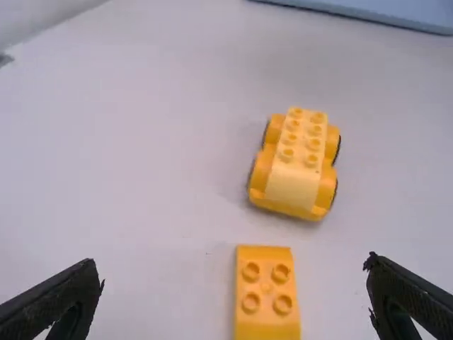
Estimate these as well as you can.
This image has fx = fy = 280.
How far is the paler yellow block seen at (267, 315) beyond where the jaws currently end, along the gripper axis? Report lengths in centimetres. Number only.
2
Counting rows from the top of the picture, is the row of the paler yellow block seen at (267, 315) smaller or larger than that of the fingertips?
larger
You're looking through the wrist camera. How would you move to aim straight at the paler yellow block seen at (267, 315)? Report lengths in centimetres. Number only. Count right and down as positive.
[+2, +5]
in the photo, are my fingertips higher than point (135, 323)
yes
